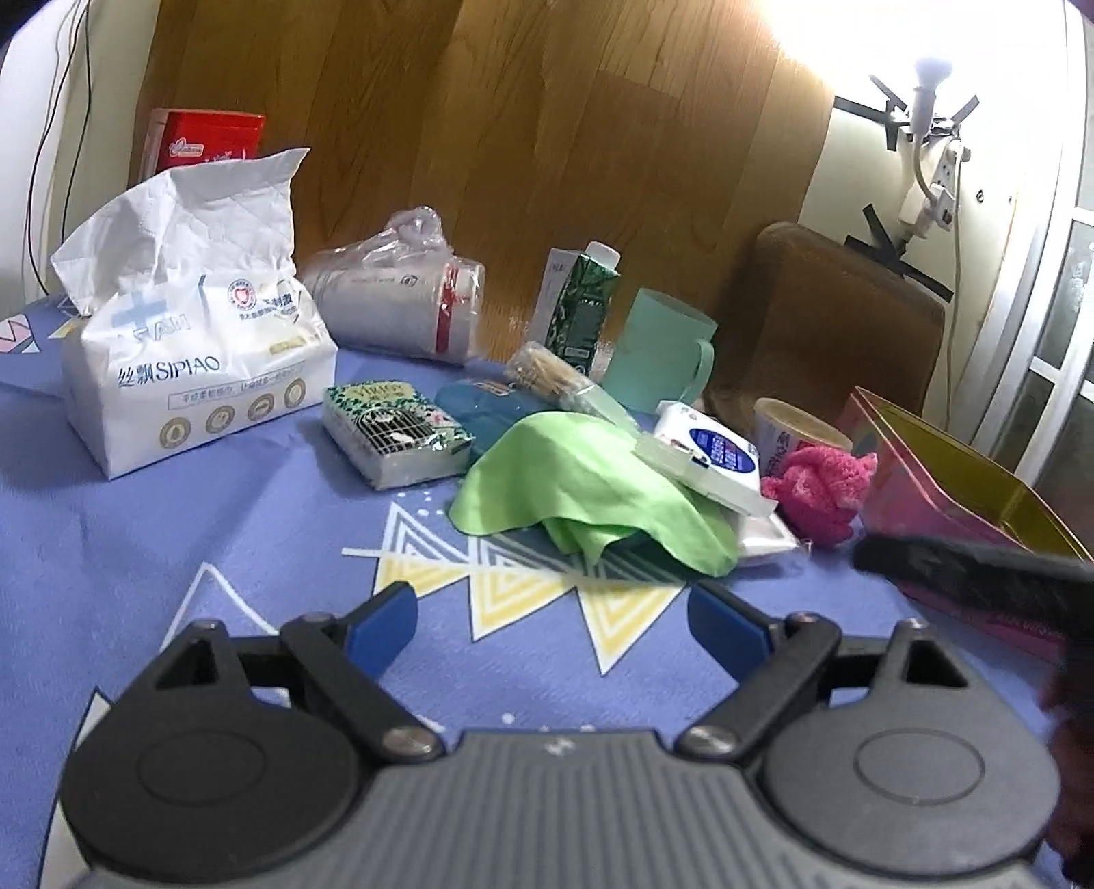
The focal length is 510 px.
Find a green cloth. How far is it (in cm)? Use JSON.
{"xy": [581, 489], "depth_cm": 21.7}
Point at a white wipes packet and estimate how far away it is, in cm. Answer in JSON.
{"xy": [712, 459], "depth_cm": 27.0}
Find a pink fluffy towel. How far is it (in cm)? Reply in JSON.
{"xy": [821, 489], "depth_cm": 28.5}
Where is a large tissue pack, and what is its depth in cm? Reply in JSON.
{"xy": [191, 363], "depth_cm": 18.0}
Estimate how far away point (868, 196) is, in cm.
46.8
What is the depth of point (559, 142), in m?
0.420
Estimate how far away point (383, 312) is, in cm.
37.4
